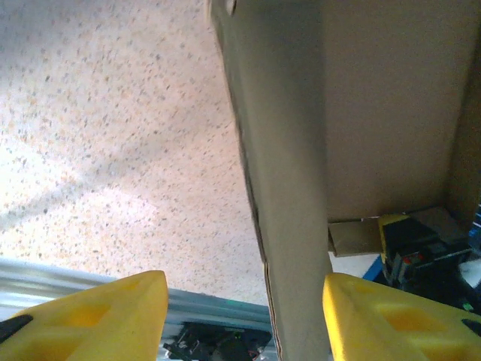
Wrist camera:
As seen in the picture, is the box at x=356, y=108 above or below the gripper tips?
above
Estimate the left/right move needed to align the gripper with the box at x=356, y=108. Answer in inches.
right: 5 in
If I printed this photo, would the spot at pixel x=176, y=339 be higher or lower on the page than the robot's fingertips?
lower
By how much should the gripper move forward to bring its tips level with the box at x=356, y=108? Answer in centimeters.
about 24 cm
